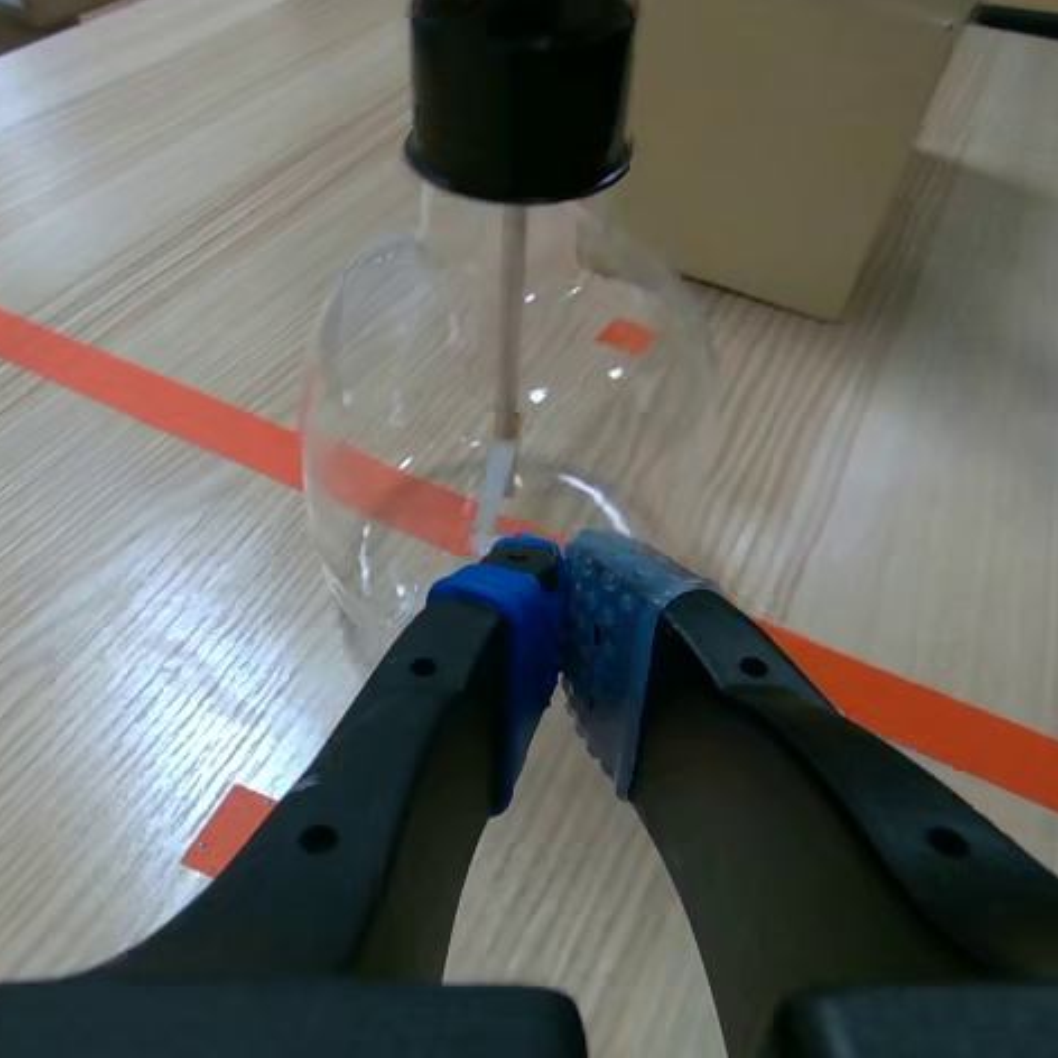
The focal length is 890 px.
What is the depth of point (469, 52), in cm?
12.9
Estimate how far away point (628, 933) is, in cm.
17.7
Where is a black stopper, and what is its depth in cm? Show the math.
Position in the image: (518, 84)
Edges: (413, 89), (625, 96)
Apparent size = √((625 − 413)² + (96 − 89)²) = 212 px
True size ≈ 3.4 cm
Distance = focal length × true size ÷ apparent size = 890 × 3.4 ÷ 212 = 14.3 cm
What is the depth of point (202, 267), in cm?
33.4
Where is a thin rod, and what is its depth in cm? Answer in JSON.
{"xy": [505, 317], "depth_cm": 15.6}
